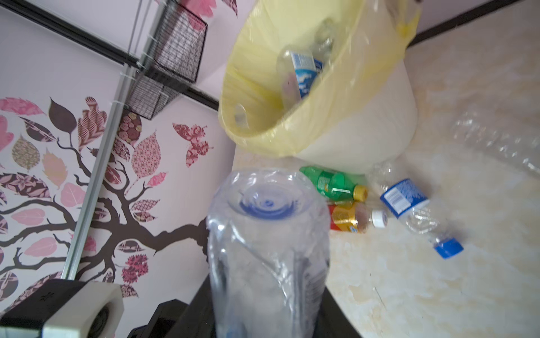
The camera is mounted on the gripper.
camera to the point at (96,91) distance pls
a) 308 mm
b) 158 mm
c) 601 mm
c
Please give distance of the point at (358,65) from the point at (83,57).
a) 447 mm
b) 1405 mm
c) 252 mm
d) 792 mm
d
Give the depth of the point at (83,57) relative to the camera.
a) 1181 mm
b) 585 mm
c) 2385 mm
b
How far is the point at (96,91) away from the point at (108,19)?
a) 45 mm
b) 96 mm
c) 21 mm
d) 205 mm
d
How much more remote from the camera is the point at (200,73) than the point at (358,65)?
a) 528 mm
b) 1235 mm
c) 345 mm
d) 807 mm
a
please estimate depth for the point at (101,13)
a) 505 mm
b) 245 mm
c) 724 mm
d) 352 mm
a
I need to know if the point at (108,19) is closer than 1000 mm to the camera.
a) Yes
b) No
a
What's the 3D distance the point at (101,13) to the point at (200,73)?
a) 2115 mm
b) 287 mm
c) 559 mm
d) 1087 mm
b
